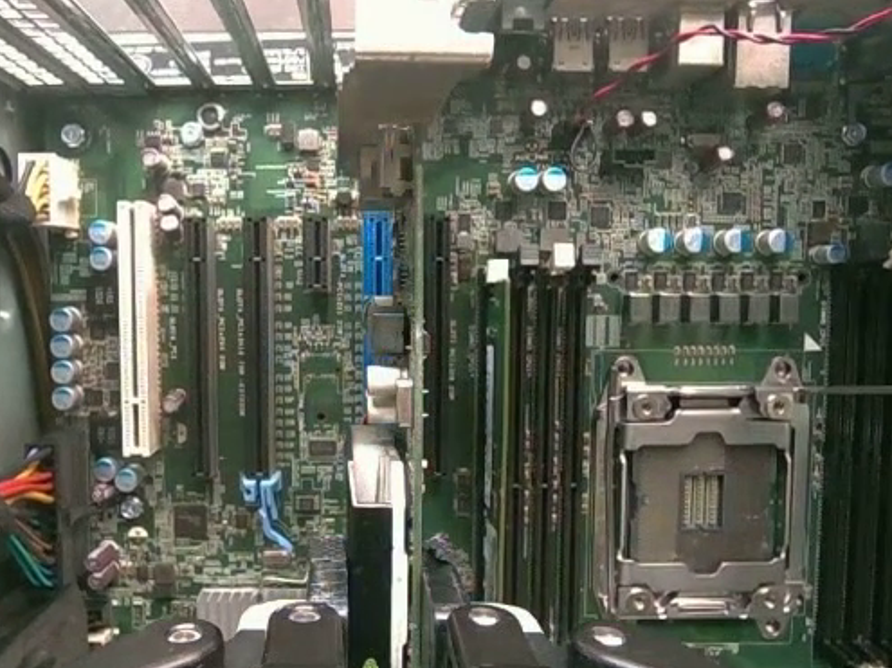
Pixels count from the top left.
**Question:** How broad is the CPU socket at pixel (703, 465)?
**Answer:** 3.0 inches

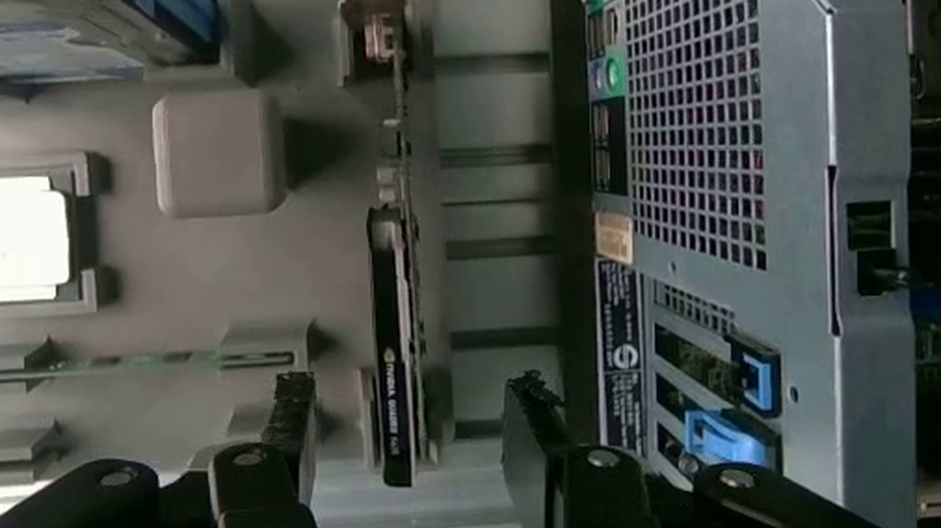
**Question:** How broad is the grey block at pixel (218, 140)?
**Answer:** 1.2 inches

